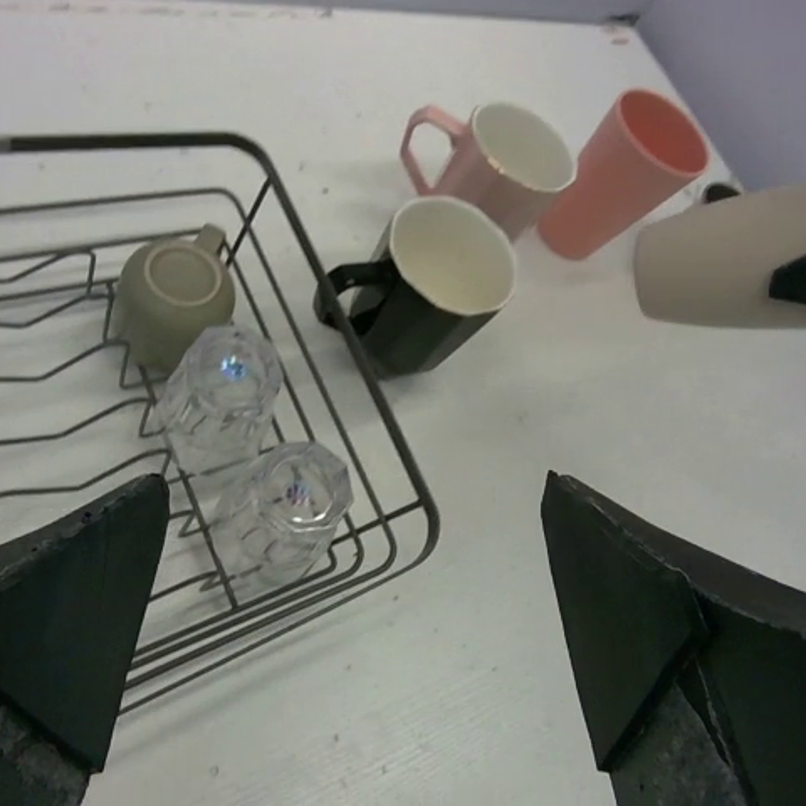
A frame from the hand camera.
Given the black mug @ column 439, row 277 and the pink mug @ column 481, row 172, the object closer to the gripper's fingertips is the black mug.
If the robot picked up the black mug @ column 439, row 277, it would carry it to the beige cup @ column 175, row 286 by moving it to the left in the frame.
